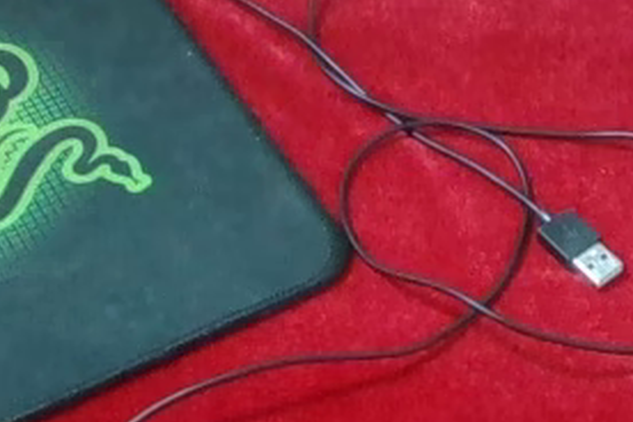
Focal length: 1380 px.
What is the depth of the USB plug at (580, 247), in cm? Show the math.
True size ~ 3.1 cm
Opposite edges: (550, 217), (612, 279)
Apparent size = sqrt((612 - 550)**2 + (279 - 217)**2) = 88 px
Depth = focal length * true size / apparent size = 1380 * 3.1 / 88 = 48.6 cm
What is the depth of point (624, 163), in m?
0.490
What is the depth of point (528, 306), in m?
0.451
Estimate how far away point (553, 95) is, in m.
0.515
